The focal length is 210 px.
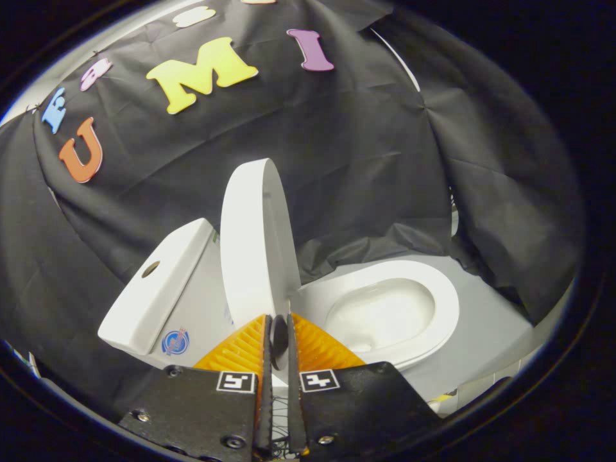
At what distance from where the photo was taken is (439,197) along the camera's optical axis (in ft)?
3.13

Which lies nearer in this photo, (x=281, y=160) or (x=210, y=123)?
(x=210, y=123)

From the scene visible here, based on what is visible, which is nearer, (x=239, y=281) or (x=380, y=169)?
(x=239, y=281)

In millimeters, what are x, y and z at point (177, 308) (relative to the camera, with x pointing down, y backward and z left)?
(135, -243, 191)

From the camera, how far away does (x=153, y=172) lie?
0.68m

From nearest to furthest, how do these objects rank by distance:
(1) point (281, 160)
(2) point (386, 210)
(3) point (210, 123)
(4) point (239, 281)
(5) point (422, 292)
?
(4) point (239, 281), (5) point (422, 292), (3) point (210, 123), (1) point (281, 160), (2) point (386, 210)

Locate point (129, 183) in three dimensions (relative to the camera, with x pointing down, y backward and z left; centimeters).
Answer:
(-26.2, -65.3, 79.6)

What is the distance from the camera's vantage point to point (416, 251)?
1.09 metres

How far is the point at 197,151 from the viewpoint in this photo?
715 mm

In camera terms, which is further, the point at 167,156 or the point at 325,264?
the point at 325,264

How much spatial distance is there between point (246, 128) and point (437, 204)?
1.05 meters

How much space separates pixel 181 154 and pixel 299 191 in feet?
1.91

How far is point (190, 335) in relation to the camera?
23.9 cm

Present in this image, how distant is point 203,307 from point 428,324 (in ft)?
1.51

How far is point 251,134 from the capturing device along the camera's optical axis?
757 millimetres

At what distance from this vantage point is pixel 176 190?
771 millimetres

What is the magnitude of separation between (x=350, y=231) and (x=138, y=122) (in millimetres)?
1274

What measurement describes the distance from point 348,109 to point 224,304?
1019 mm

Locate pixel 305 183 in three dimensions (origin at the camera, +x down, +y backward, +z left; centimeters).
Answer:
(-25.8, -96.9, 1.0)

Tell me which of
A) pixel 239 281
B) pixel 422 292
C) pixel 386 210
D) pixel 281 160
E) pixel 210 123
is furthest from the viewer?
pixel 386 210

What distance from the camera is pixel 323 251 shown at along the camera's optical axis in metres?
1.23

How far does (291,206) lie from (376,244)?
567mm

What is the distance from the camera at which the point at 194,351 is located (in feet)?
0.74
